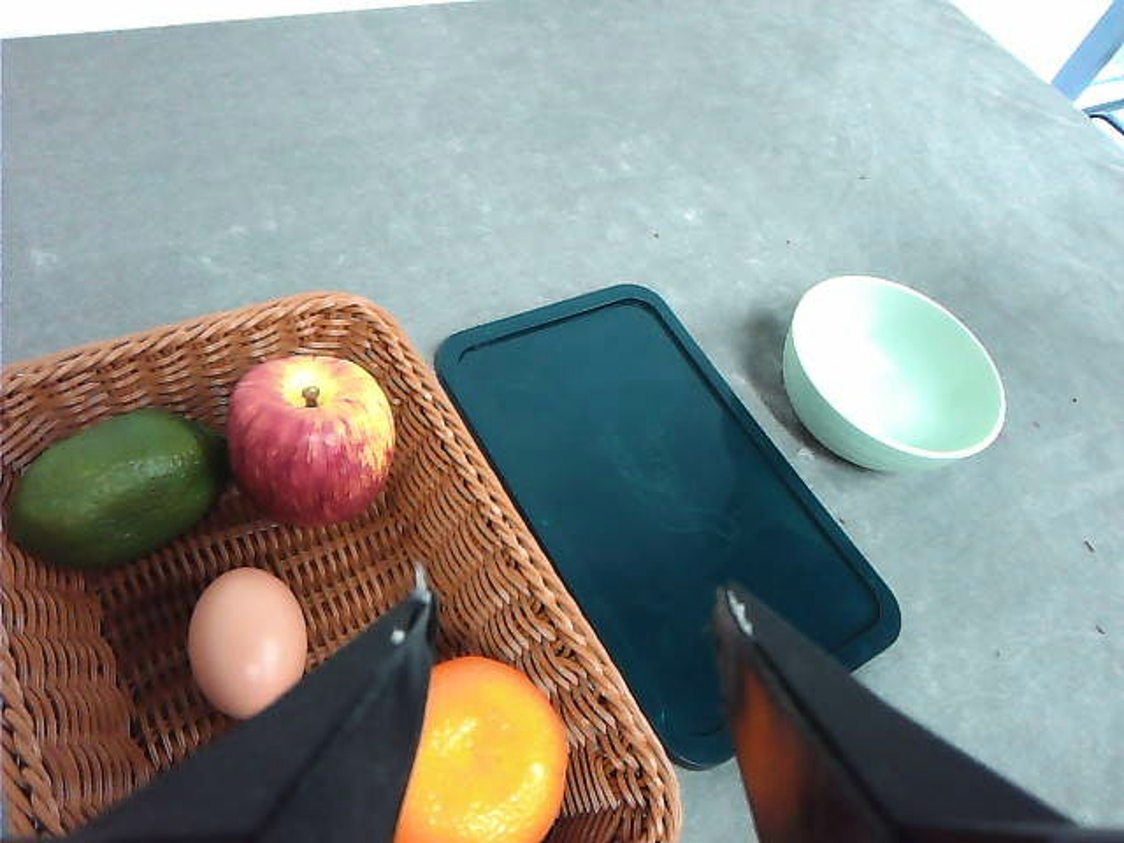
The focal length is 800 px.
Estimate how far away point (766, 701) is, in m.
0.100
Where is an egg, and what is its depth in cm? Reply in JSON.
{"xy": [248, 641], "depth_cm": 30.6}
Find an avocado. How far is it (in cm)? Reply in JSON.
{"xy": [116, 487], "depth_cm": 31.7}
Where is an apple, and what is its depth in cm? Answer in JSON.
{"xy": [311, 438], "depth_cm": 33.2}
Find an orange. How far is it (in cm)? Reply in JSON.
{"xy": [483, 754], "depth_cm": 28.6}
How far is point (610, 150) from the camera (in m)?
0.631
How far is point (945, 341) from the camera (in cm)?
55.0
